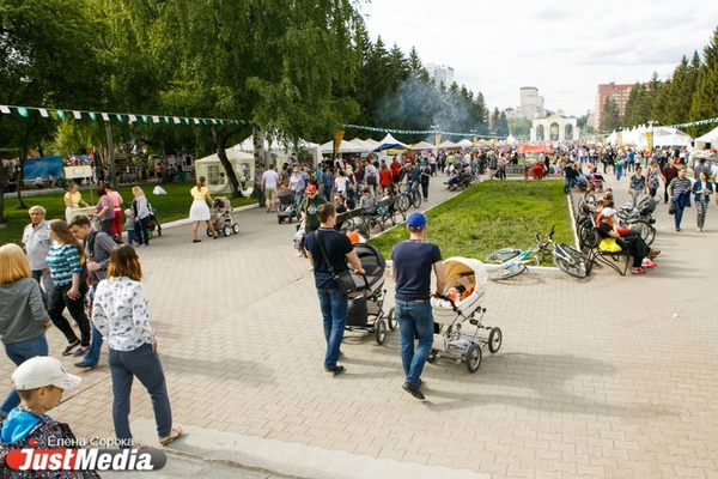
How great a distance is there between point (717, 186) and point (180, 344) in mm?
18580

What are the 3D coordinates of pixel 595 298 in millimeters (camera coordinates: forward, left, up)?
(9328, -3887, -974)

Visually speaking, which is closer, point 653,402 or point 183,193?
point 653,402

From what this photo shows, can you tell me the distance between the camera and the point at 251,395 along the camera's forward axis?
19.7 ft

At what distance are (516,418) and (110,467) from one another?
3714mm

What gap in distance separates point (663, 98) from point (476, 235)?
76773mm

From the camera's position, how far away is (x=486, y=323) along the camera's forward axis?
8.18 m

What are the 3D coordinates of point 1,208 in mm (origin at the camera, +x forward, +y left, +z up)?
(20859, 13137, 1122)

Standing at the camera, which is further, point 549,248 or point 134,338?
point 549,248

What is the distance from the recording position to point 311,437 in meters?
5.09

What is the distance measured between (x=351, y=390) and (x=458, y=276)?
84.5 inches

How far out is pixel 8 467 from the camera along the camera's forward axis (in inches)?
108

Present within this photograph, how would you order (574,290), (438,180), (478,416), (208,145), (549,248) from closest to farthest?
1. (478,416)
2. (574,290)
3. (549,248)
4. (208,145)
5. (438,180)

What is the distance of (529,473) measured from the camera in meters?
4.41

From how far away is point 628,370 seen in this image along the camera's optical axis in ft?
21.0

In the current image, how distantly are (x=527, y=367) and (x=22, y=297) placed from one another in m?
5.28

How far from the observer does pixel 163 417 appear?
195 inches

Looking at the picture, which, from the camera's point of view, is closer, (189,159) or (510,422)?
(510,422)

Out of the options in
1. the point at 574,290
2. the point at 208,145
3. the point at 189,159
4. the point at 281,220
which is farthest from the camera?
the point at 189,159

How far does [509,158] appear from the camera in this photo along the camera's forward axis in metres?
42.9

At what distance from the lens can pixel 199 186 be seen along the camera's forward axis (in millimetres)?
15531

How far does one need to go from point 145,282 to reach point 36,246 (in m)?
3.81

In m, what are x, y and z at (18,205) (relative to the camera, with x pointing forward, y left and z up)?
(29.28, 17.58, 1.76)
